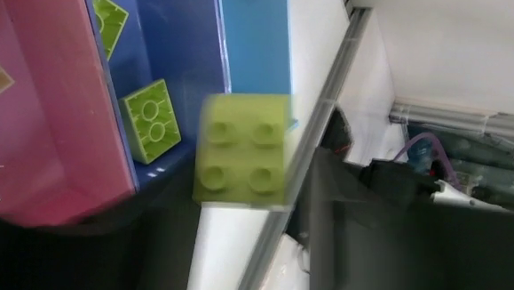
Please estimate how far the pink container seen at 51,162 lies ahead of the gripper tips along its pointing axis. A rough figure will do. Approx. 0.02 metres
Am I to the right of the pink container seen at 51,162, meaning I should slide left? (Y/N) Y
